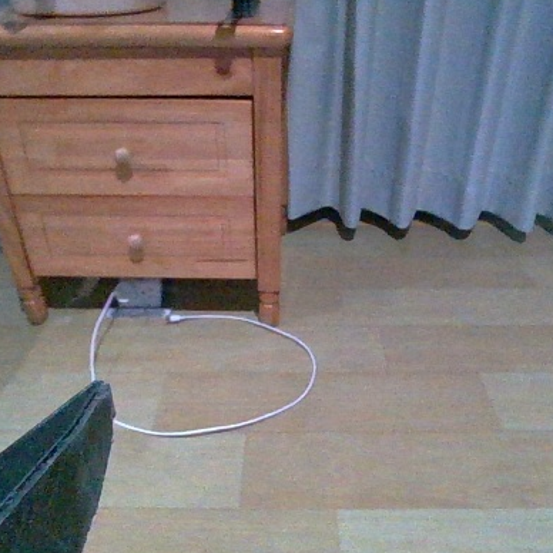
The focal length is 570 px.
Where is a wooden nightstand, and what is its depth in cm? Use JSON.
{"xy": [130, 133], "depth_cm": 83.8}
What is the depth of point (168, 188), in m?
0.884
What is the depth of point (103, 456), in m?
0.098
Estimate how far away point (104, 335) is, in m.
1.012
